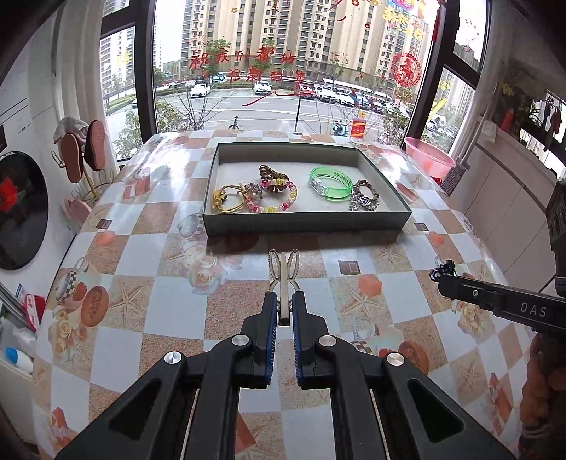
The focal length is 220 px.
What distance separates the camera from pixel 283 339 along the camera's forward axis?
18.3cm

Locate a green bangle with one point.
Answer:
(331, 184)

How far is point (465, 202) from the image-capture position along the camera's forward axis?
1248mm

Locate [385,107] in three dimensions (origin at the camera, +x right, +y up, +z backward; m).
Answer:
(0.650, 0.878, -1.119)

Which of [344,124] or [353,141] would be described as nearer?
[353,141]

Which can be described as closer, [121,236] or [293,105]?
[121,236]

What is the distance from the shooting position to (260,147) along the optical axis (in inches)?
15.04

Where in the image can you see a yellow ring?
[226,202]

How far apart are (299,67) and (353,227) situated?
112.4 centimetres

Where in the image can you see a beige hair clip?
(283, 272)

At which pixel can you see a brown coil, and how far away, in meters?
(271, 173), 0.343 meters

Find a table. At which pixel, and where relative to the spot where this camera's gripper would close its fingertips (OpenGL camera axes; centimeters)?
[117,340], offset (-16.5, -6.1, -2.1)

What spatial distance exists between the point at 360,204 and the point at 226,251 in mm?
215

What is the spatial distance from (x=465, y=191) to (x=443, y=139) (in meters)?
0.458

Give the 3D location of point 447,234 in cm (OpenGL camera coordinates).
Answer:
(29.0, 1.5, -31.2)

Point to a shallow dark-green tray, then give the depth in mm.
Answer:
[304,221], 259 mm

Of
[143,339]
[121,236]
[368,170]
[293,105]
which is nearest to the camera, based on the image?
[143,339]

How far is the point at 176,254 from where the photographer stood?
0.759ft

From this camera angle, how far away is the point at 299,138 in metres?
0.507

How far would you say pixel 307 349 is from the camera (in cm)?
7.1

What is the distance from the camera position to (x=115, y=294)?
0.183 meters

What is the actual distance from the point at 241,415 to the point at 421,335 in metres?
0.199

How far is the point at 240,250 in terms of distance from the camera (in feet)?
0.813
